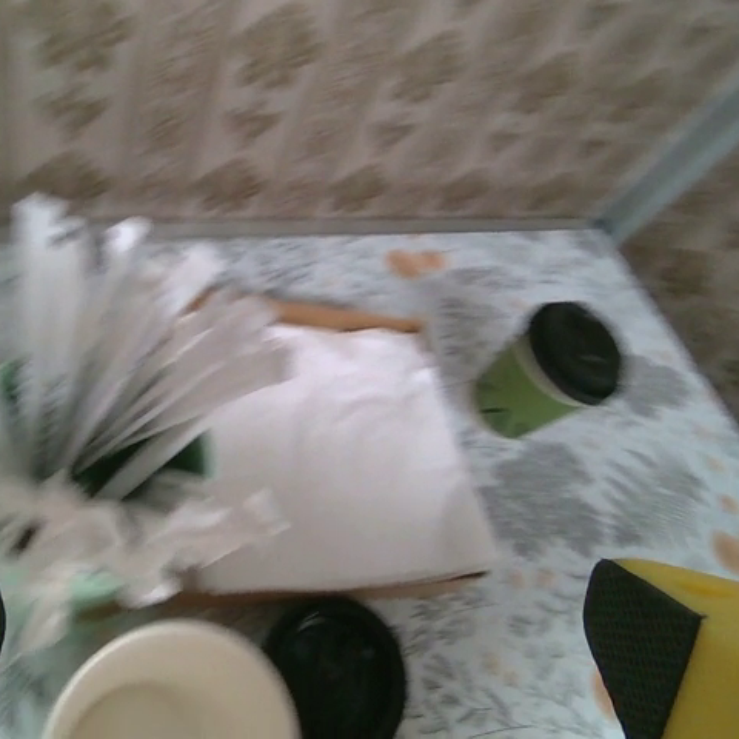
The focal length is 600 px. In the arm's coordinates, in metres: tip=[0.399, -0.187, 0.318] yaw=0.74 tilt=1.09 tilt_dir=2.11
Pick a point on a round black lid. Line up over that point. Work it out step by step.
Round black lid: at (334, 665)
Going straight down, the gripper lands at: (114, 718)
Error right in the picture ≈ 0.127 m
Error up in the picture ≈ 0.031 m
Picture right, in the arm's axes = (cos(yaw), sin(yaw)) = (cos(0.74), sin(0.74)) = (0.738, 0.674)
Picture up, in the arm's axes = (-sin(yaw), cos(yaw)) = (-0.674, 0.738)
Move = error right * picture right + error up * picture up = 0.127 * (0.738, 0.674) + 0.031 * (-0.674, 0.738) = (0.073, 0.108) m
Target = tip + move = (0.399, -0.187) + (0.073, 0.108) = (0.472, -0.079) m
Distance to move = sqrt(0.073^2 + 0.108^2) = 0.130 m
Lined up before the move (within 0.02 m)? 0.130 >= 0.02, so no
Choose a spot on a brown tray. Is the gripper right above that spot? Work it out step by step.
Brown tray: at (361, 447)
Going straight down, the gripper lands at: (114, 718)
Error right in the picture ≈ 0.147 m
Error up in the picture ≈ 0.170 m
Picture right, in the arm's axes = (cos(yaw), sin(yaw)) = (cos(0.74), sin(0.74)) = (0.738, 0.674)
Picture up, in the arm's axes = (-sin(yaw), cos(yaw)) = (-0.674, 0.738)
Move = error right * picture right + error up * picture up = 0.147 * (0.738, 0.674) + 0.170 * (-0.674, 0.738) = (-0.006, 0.225) m
Target = tip + move = (0.399, -0.187) + (-0.006, 0.225) = (0.393, 0.038) m
Distance to move = sqrt((-0.006)^2 + 0.225^2) = 0.225 m
Lined up (within 0.02 m)? 0.225 >= 0.02, so no
